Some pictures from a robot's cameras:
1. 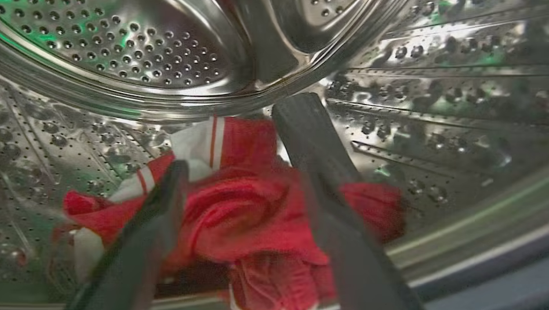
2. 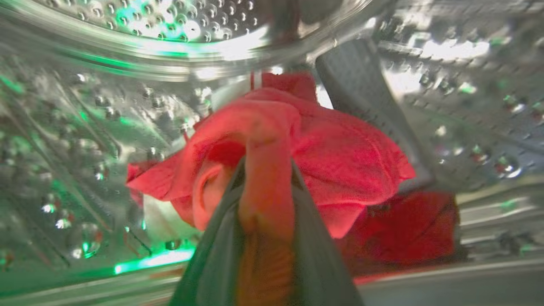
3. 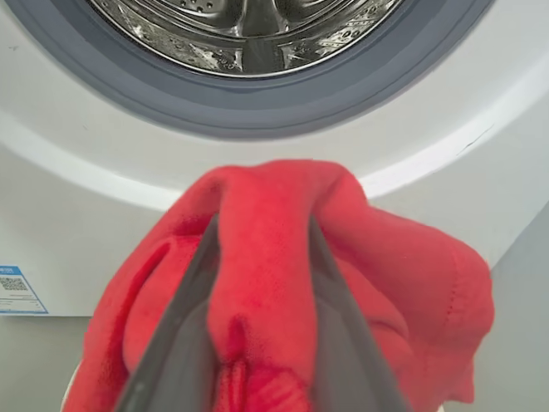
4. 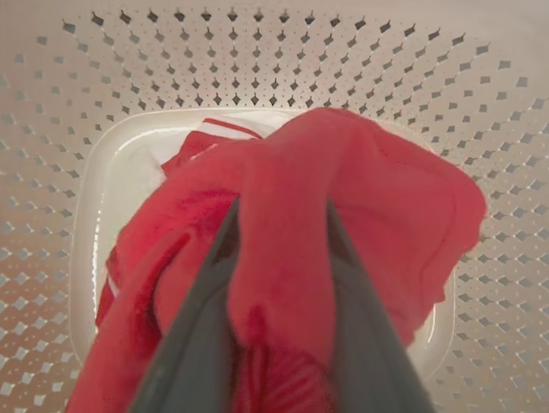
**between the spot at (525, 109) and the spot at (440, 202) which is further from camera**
spot at (525, 109)

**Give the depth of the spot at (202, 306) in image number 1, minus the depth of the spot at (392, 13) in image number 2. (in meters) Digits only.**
-0.083

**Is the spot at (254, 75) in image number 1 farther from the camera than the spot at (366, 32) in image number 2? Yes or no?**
yes

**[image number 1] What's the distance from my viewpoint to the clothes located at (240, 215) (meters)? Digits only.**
0.180

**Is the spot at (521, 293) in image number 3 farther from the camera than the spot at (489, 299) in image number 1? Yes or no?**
yes

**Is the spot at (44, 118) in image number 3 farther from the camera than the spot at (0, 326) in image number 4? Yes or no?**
yes

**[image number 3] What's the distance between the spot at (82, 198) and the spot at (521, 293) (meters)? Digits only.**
0.641

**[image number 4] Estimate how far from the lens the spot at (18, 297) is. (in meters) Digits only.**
0.221

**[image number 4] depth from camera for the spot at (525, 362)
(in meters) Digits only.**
0.207

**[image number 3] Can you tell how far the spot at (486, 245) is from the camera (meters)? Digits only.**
0.446

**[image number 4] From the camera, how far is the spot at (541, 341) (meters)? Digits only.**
0.200

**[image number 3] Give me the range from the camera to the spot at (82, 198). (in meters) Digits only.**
0.361

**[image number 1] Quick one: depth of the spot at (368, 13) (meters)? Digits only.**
0.359

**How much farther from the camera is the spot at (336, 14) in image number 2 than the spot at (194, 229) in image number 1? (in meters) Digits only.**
0.092

